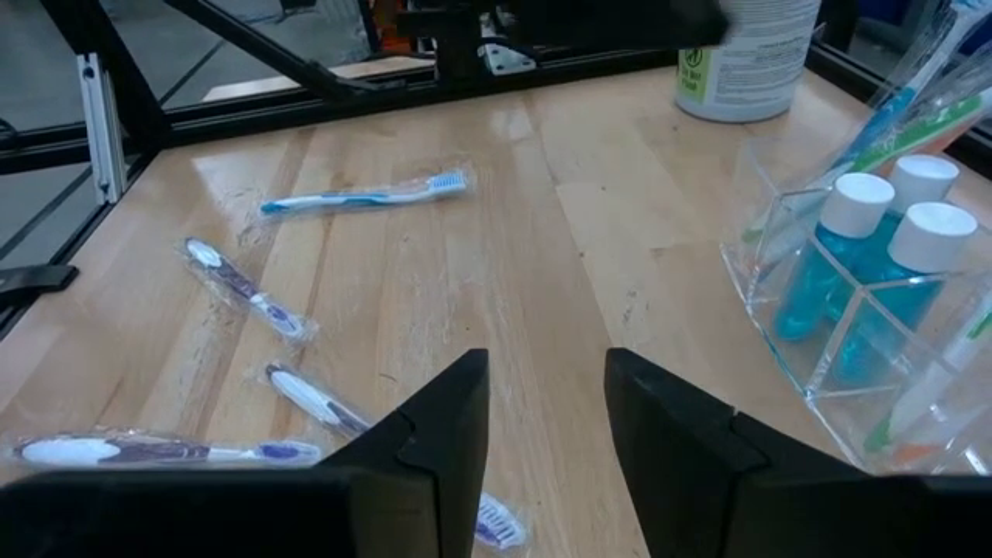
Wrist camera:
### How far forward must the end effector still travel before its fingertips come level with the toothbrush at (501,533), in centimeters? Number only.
6.3

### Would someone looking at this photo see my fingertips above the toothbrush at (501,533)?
yes

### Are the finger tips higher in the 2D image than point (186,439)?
yes

